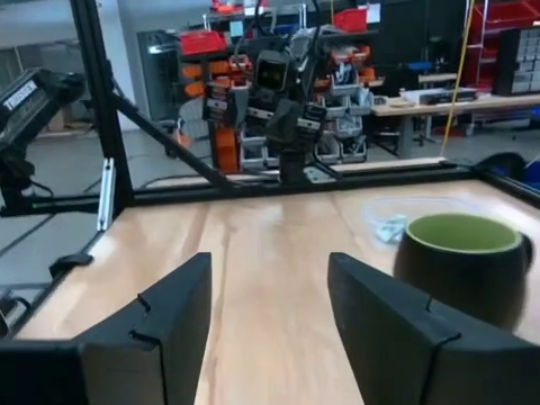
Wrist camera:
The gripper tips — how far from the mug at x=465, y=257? Around 236 mm to the mug at x=465, y=257.
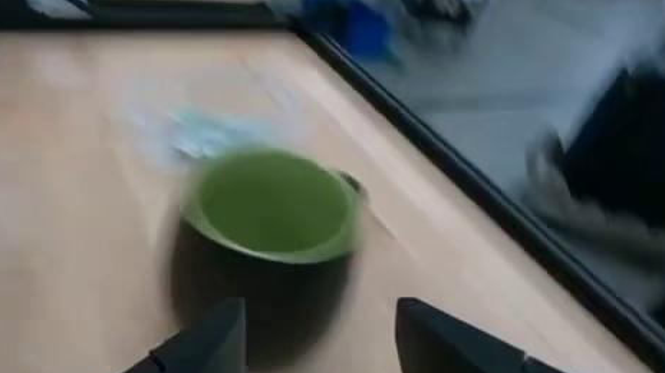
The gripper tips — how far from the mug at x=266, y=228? Around 149 mm to the mug at x=266, y=228.
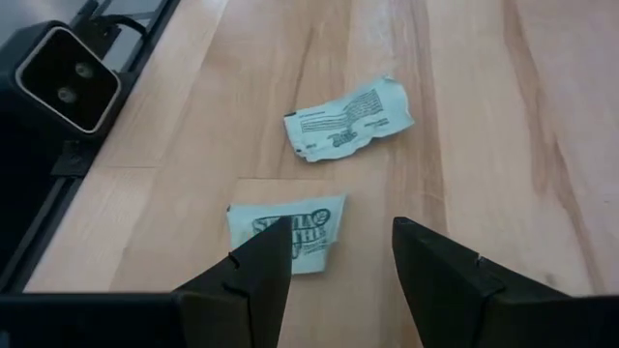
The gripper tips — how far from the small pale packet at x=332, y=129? Around 60 mm to the small pale packet at x=332, y=129.
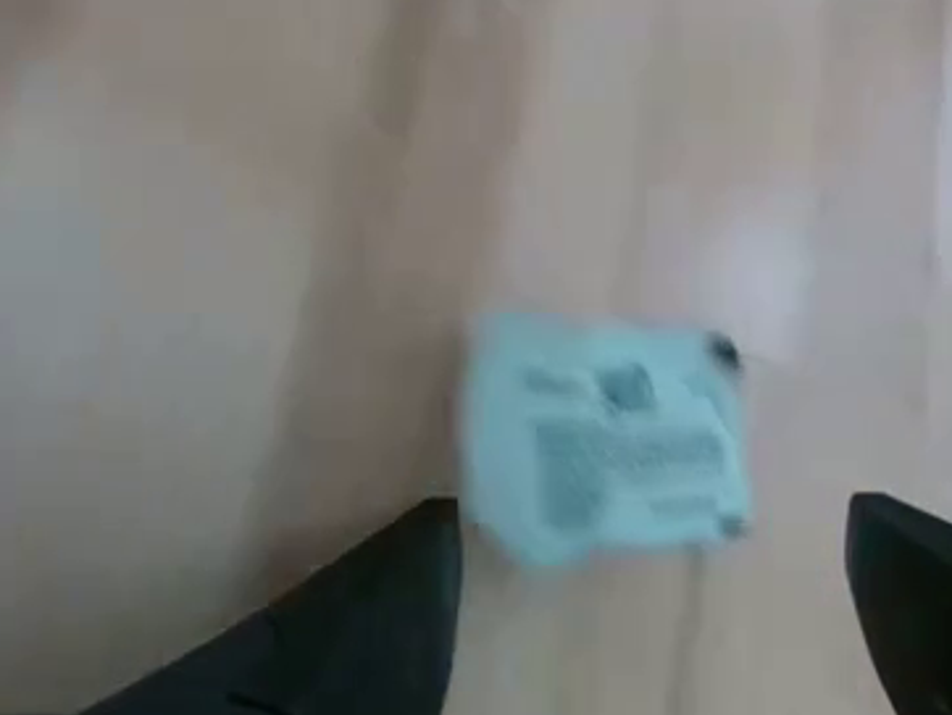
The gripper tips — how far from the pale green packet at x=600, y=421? Around 15 mm to the pale green packet at x=600, y=421.
